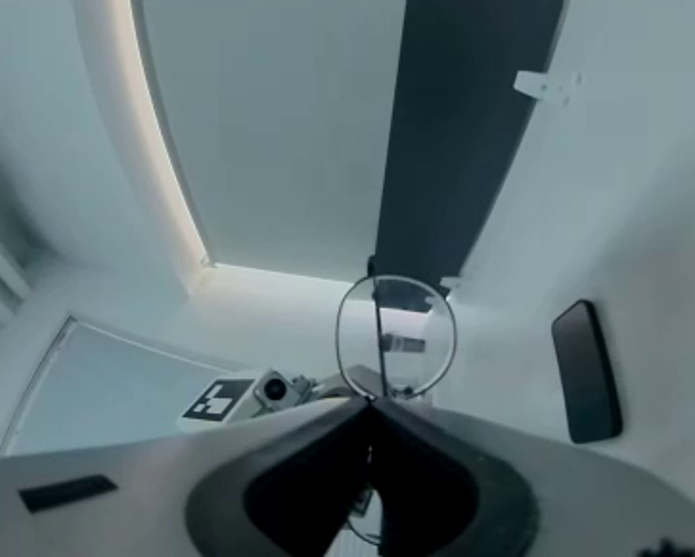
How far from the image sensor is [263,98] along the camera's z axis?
1.902 ft

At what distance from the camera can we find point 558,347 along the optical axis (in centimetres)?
28.3

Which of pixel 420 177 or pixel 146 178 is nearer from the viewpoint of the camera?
pixel 420 177

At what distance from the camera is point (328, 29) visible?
0.448 meters

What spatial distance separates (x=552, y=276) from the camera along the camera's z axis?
336mm

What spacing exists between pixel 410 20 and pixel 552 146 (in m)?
0.291

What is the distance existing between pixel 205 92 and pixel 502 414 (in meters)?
0.915

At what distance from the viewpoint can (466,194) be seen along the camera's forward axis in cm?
55.8

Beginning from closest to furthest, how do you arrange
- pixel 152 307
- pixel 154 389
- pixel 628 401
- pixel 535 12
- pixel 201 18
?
1. pixel 628 401
2. pixel 535 12
3. pixel 201 18
4. pixel 154 389
5. pixel 152 307

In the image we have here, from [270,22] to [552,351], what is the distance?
0.759 metres

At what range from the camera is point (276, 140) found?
0.659m

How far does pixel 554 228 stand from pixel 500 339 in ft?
0.730

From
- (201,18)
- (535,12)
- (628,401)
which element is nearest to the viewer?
(628,401)

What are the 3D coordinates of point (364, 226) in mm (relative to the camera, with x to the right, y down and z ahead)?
(49, -149, 820)

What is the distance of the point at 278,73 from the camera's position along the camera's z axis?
0.531 metres

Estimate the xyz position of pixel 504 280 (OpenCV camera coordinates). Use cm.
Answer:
(29.0, 0.7, 48.9)

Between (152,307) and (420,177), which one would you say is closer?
(420,177)

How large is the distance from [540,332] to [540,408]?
10.4cm

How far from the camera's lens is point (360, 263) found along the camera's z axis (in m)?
0.947

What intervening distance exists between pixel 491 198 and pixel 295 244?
0.616 meters

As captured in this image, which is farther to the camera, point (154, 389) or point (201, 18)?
point (154, 389)

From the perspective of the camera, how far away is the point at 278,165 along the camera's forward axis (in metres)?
0.715

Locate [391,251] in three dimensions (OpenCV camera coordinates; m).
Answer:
(0.112, -0.068, 0.727)
